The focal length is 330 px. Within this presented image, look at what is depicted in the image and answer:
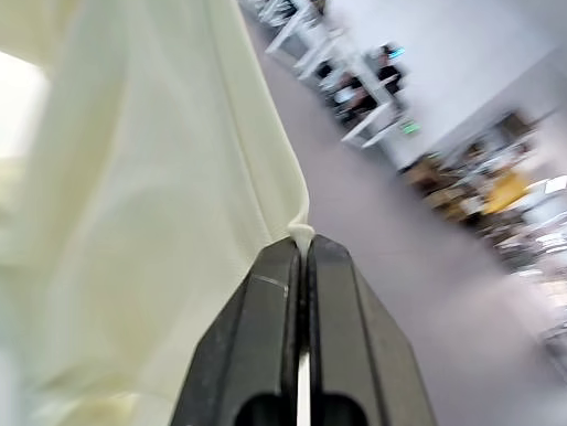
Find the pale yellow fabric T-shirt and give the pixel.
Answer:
(143,183)

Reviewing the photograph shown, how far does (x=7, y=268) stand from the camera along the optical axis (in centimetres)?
27.6

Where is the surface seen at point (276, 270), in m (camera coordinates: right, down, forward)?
(-0.002, 0.013, 0.075)

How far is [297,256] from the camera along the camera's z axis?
0.083 meters

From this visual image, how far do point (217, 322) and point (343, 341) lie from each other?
24 mm

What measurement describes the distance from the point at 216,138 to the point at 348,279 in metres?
0.069

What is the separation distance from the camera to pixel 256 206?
10.5cm

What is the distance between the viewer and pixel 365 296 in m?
0.067

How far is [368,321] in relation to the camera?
0.204 feet

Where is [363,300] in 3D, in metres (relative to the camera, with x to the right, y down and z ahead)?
(0.016, 0.018, 0.066)

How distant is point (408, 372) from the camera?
0.184 ft

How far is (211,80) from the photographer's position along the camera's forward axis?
4.47 inches

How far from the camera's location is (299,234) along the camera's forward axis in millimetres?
87

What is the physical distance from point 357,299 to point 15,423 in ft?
0.935
